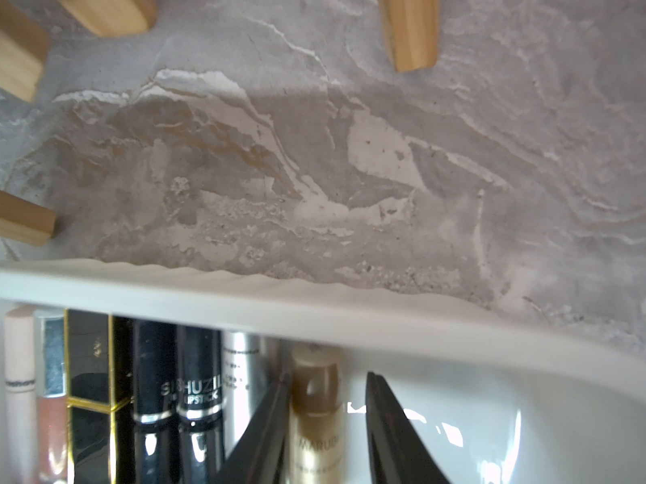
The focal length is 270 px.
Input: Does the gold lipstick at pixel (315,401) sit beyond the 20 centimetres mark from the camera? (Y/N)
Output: N
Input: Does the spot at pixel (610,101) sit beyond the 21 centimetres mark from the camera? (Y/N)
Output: N
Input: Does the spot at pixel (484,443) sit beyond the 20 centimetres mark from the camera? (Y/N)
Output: N
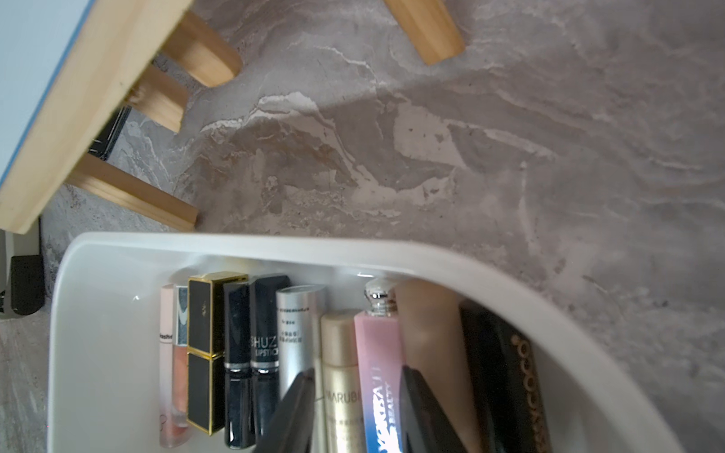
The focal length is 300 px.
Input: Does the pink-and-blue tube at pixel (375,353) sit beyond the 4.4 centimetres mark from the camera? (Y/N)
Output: Y
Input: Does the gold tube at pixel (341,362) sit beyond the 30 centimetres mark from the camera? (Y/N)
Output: N
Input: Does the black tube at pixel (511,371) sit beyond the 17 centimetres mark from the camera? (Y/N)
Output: N
